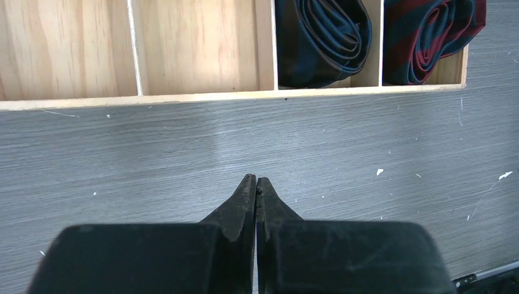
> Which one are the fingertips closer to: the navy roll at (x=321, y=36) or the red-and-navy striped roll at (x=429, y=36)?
The navy roll — that one's closer.
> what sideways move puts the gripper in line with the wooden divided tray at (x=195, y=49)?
Best guess: 56 mm to the left.
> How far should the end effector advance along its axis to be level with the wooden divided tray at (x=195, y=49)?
Roughly 145 mm ahead of the tips.
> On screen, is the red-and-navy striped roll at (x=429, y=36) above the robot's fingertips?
Yes.
